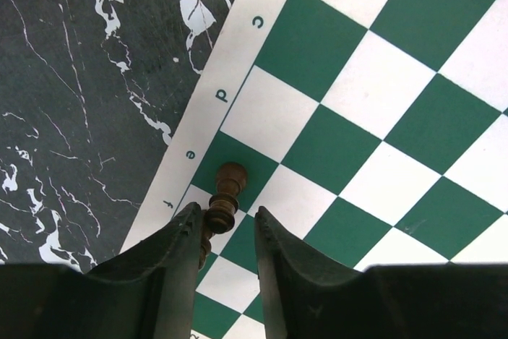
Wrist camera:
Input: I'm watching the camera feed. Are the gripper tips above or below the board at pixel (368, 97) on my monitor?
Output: The gripper tips appear below the board at pixel (368, 97) in the camera image.
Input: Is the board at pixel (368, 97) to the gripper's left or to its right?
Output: The answer is right.
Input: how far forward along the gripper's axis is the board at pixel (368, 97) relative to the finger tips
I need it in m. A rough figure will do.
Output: The board at pixel (368, 97): 0.04 m.
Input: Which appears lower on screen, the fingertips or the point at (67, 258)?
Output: In the shot, the point at (67, 258) appears lower than the fingertips.
